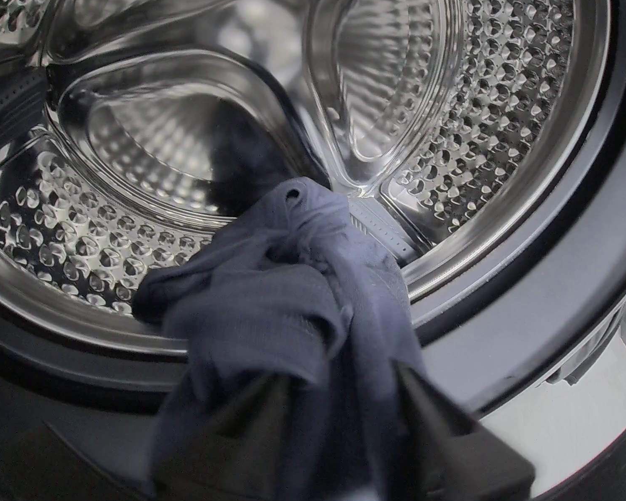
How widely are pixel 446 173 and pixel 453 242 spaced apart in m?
0.154

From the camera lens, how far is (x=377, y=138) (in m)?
0.279

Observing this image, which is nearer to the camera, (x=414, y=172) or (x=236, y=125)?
(x=236, y=125)

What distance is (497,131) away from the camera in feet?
0.571

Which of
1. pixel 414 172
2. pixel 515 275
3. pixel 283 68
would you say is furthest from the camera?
pixel 414 172

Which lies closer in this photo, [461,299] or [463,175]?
[461,299]

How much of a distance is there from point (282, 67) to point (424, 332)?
0.255 metres

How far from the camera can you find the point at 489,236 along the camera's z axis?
0.107 m

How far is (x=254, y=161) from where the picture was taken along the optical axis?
0.815 ft

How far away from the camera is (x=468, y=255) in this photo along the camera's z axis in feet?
0.370

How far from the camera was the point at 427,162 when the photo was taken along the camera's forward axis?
26.2 cm

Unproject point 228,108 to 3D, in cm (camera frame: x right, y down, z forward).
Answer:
(-9.2, -14.9, 20.0)

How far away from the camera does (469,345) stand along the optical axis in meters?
0.094

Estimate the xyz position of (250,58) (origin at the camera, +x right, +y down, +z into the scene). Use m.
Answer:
(-0.065, -0.183, 0.166)

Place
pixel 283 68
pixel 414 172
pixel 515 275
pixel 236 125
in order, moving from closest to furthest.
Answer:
pixel 515 275 → pixel 283 68 → pixel 236 125 → pixel 414 172

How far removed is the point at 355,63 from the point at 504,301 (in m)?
0.271

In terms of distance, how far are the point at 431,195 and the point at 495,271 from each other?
0.188 m

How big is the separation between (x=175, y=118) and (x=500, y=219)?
0.302 meters

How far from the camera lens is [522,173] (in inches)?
4.09

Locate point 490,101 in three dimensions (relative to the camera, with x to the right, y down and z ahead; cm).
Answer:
(20.6, -18.1, 17.4)

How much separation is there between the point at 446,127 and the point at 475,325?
10.51 inches

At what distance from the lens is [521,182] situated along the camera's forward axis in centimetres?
10.1

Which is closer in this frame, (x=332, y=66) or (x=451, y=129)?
(x=332, y=66)
